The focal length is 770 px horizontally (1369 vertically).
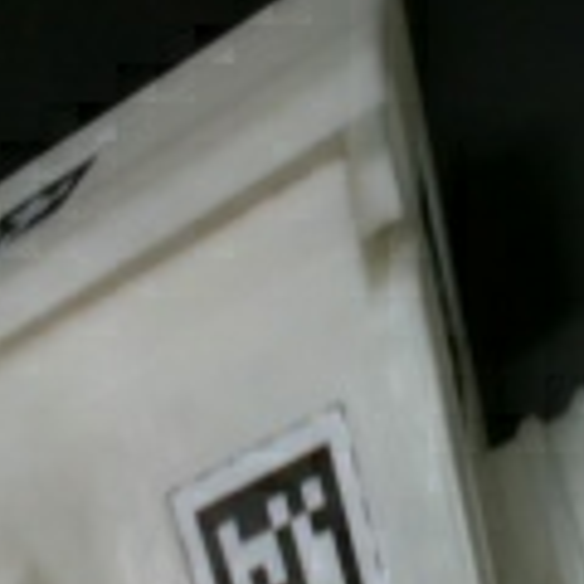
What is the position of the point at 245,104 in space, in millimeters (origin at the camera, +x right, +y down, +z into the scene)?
(-6, -14, 104)

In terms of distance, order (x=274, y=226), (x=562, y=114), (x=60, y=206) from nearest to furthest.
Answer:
(x=274, y=226) < (x=60, y=206) < (x=562, y=114)

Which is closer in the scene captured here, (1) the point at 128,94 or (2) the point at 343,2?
(2) the point at 343,2

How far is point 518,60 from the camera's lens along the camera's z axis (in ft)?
0.475

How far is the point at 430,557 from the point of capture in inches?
4.10

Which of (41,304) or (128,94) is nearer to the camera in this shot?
(41,304)

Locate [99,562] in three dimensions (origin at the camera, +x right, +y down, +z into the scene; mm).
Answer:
(-27, 22, 112)

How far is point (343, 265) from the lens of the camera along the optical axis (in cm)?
9.8

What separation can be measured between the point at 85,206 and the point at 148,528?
27 millimetres

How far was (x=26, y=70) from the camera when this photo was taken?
15.9cm

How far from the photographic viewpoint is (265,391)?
0.103 metres

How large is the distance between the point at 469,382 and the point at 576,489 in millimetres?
37

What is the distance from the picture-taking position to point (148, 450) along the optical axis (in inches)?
4.22

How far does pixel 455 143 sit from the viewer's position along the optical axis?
15.0 centimetres

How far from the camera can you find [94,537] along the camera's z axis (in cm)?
11.1

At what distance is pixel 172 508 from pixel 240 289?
2.1 cm

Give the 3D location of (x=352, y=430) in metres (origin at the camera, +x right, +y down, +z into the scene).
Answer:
(0.008, 0.010, 0.102)

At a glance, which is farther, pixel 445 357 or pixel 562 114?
pixel 562 114

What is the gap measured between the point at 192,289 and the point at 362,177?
24mm

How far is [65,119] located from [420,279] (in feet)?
0.293

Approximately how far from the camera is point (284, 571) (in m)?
0.108

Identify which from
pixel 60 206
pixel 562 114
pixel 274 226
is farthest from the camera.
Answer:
pixel 562 114

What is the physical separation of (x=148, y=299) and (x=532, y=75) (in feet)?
0.266
